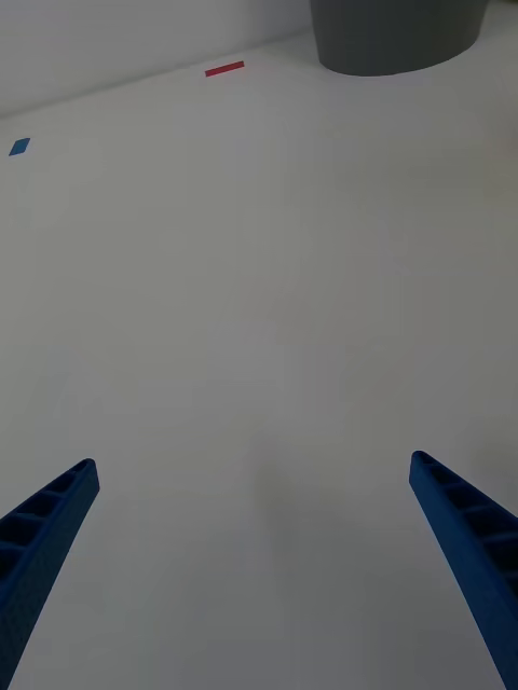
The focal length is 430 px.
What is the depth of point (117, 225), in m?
0.324
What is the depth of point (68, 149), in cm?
42.8
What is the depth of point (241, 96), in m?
0.423
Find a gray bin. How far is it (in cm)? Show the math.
Pixel: (398, 32)
Edges: (315, 38), (476, 38)
Apparent size = 476 - 315 = 161 px
Actual size ~ 14.8 cm
Depth = focal length * actual size / apparent size = 430 * 14.8 / 161 = 39.5 cm
